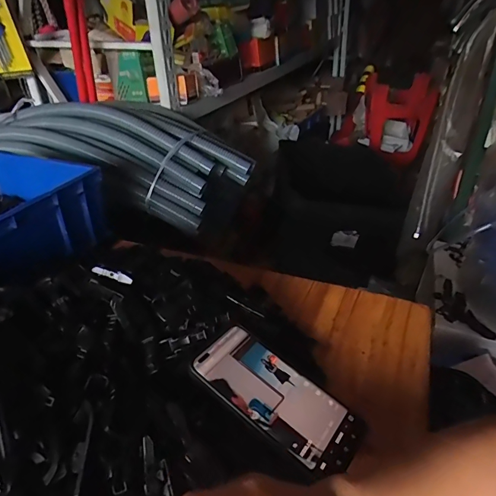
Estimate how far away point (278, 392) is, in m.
0.370
